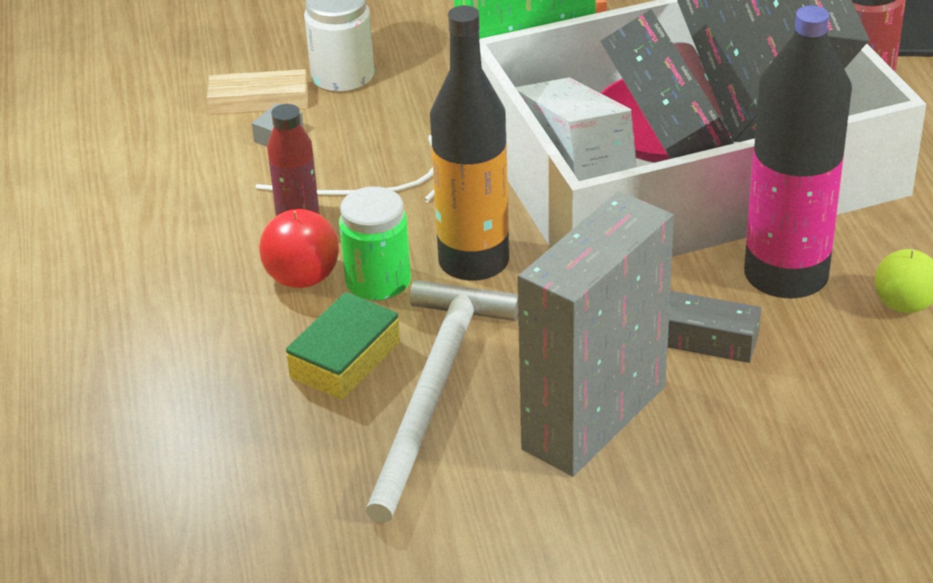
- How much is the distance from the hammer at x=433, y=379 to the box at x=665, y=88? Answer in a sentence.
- distance from the hammer at x=433, y=379 to the box at x=665, y=88 is roughly 0.40 m
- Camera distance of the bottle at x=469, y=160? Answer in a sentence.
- The bottle at x=469, y=160 has a depth from the camera of 1.80 m.
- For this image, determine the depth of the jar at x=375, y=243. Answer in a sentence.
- The distance from the camera to the jar at x=375, y=243 is 1.82 m.
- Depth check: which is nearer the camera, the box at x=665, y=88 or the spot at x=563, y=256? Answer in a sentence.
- The nearer to the camera, of the box at x=665, y=88 and the spot at x=563, y=256, is the spot at x=563, y=256.
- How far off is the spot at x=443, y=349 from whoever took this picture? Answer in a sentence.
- Measured from the camera, the spot at x=443, y=349 is 1.78 m away.
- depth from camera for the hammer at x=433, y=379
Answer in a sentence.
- The hammer at x=433, y=379 is at a depth of 1.75 m.
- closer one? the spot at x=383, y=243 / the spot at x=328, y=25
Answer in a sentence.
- Of the two, the spot at x=383, y=243 and the spot at x=328, y=25, the one nearest the camera is the spot at x=383, y=243.
